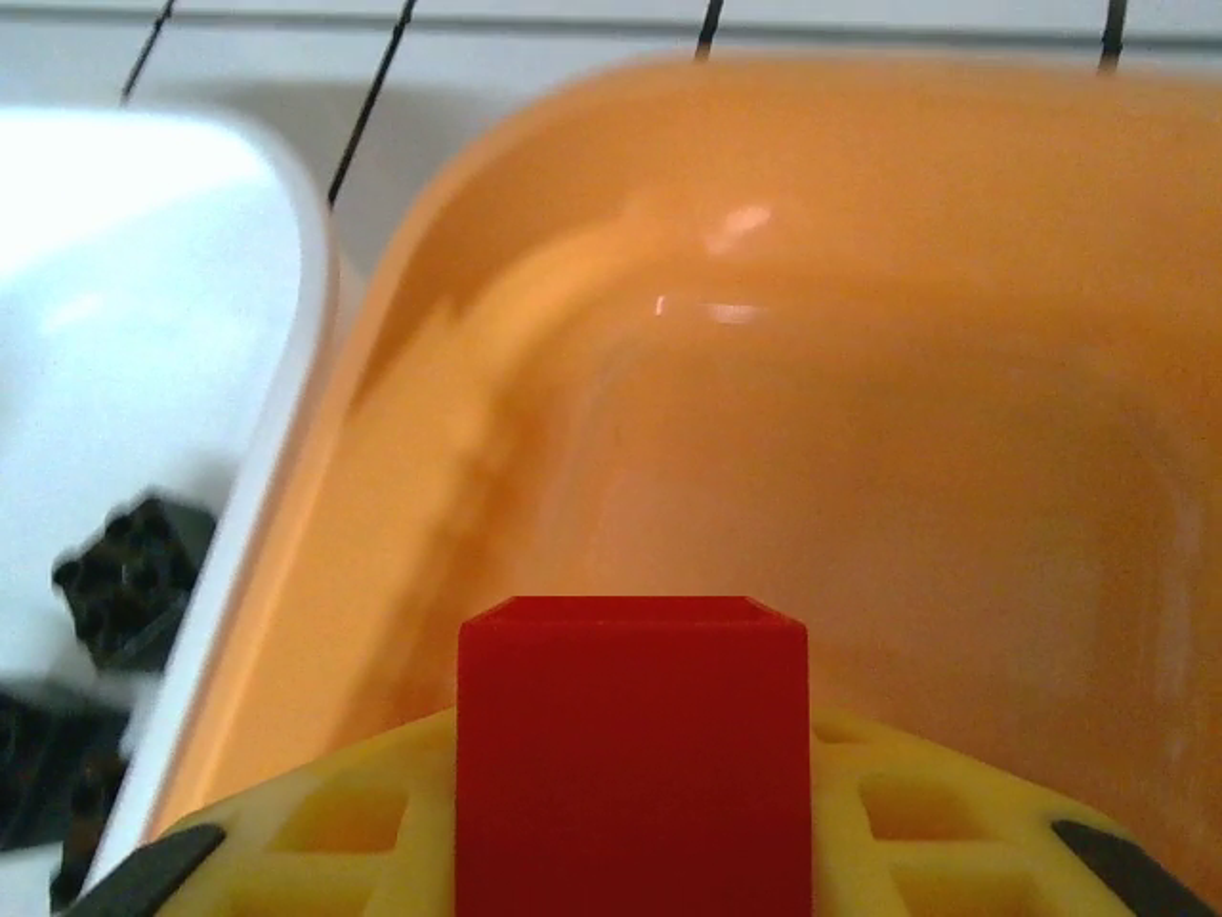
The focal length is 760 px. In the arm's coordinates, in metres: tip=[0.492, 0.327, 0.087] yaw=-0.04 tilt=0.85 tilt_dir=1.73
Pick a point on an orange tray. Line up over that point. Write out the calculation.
Orange tray: at (846, 344)
Spot straight below the gripper: (627, 745)
Offset right in the picture: about 0.039 m
Offset up in the picture: about 0.082 m
Picture right, in the arm's axes = (cos(yaw), sin(yaw)) = (cos(-0.04), sin(-0.04)) = (0.999, -0.040)
Picture up, in the arm's axes = (-sin(yaw), cos(yaw)) = (0.040, 0.999)
Move = offset right * picture right + offset up * picture up = 0.039 * (0.999, -0.040) + 0.082 * (0.040, 0.999) = (0.042, 0.080) m
Target = tip + move = (0.492, 0.327) + (0.042, 0.080) = (0.534, 0.407) m
Length of the move = sqrt(0.042^2 + 0.080^2) = 0.090 m
Lined up to begin with (within 0.02 m)? 0.090 >= 0.02, so no
